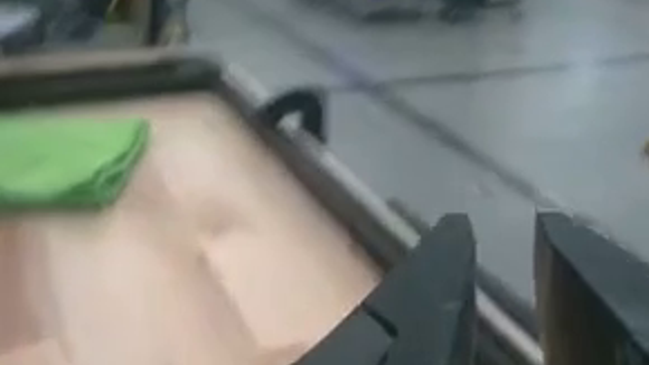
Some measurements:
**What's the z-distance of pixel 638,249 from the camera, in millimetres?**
2193 millimetres.

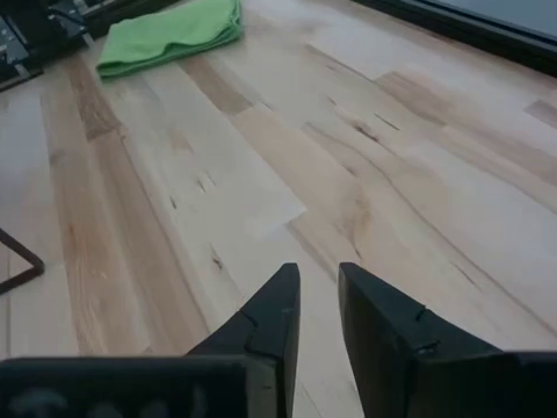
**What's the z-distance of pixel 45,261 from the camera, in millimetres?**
298 millimetres.

